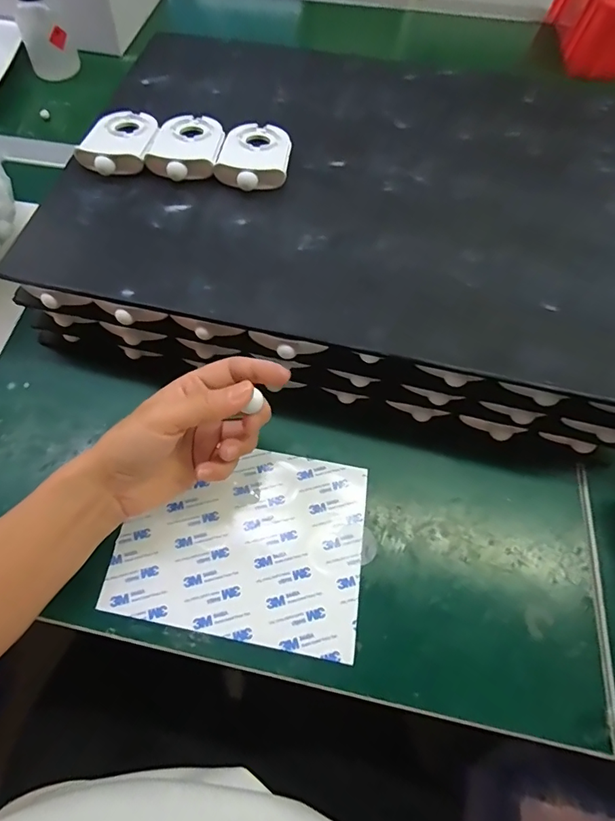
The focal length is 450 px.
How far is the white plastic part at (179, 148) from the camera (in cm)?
39.5
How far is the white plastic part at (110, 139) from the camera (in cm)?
40.1
